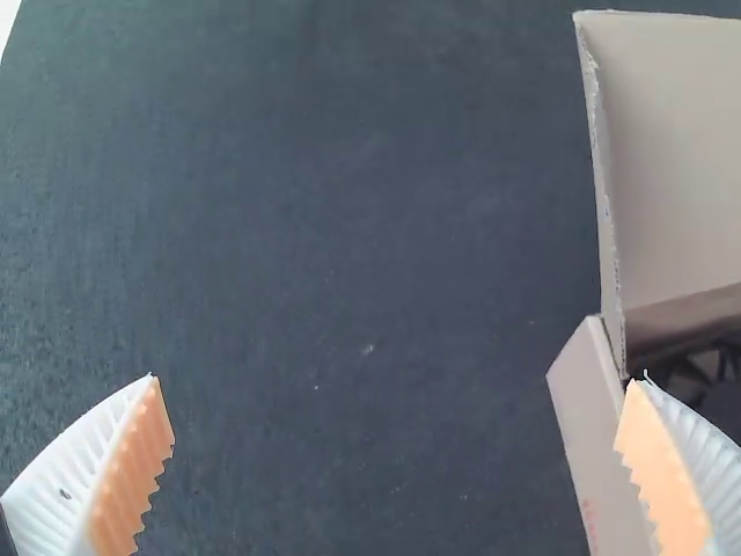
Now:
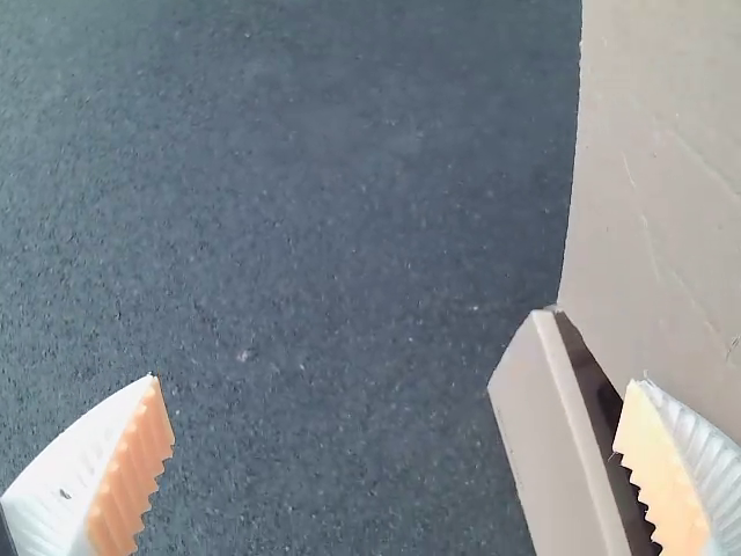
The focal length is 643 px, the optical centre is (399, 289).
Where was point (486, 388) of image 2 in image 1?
[543, 377]
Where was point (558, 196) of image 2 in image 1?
[594, 245]
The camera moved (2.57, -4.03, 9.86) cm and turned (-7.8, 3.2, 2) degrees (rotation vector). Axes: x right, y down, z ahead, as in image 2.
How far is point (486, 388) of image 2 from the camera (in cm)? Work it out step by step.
In image 1: (543, 377)
Lens distortion: small
Without the rotation = (543, 377) rotated by (7.8, -3.2, -2) degrees = (506, 284)
Disparity in y = 284 - 388 = -104 px
Pixels from centre = 284 - 289 = -5 px
Depth = (focal length * move down - pixels from centre * move ahead) / disparity = (643 * (-4.03) - (-5) * 9.86) / (-104) = (-2591.29 - (-49.3)) / (-104) = -2541.99 / (-104) = 24.4 cm
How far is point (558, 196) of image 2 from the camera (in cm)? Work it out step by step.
In image 1: (594, 245)
Lens distortion: too large to triangulate
Depth ≈ 27.2 cm
